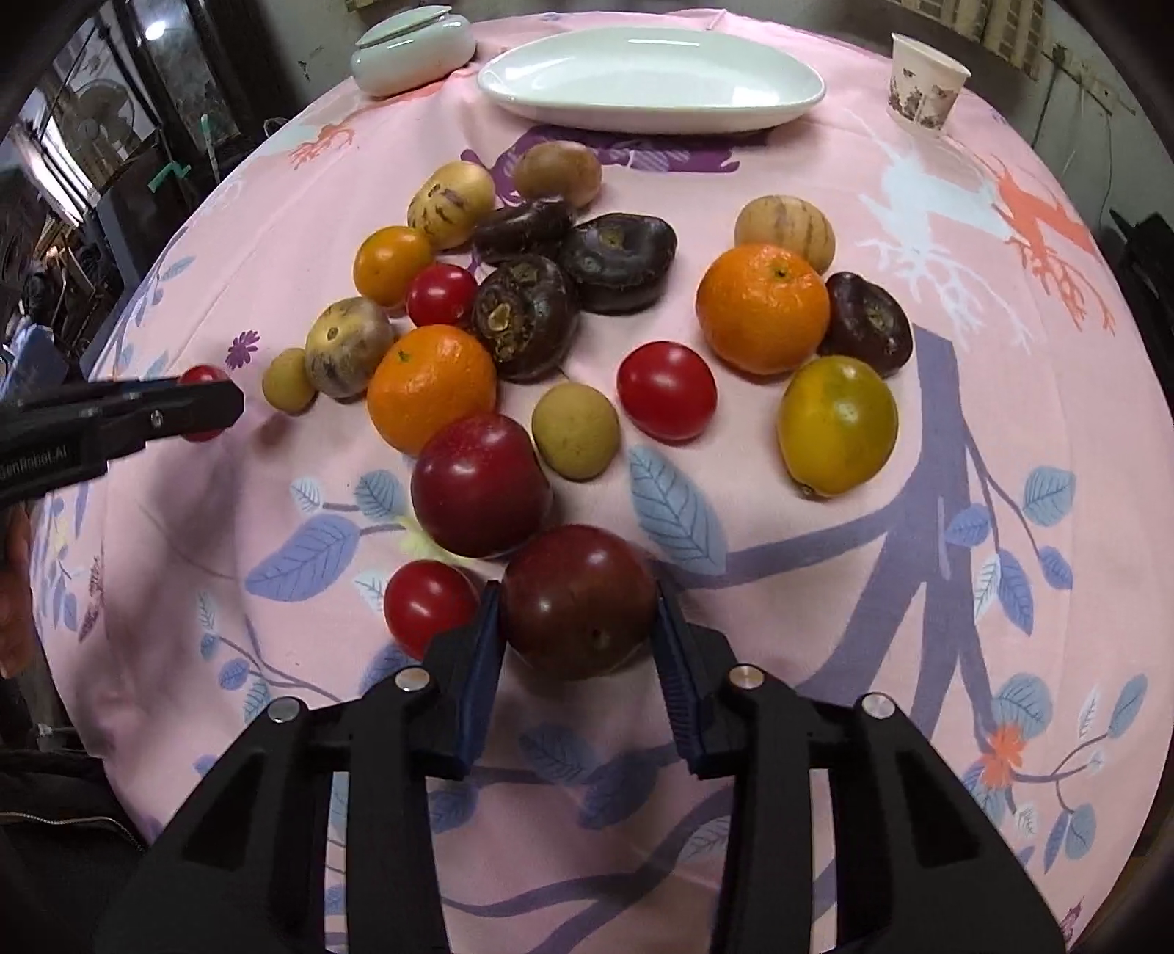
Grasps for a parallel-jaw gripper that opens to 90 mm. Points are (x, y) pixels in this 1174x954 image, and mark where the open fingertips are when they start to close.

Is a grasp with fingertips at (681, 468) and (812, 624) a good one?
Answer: No

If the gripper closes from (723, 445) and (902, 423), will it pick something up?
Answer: Yes

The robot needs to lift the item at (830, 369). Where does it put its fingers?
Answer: [[756, 379], [888, 505]]

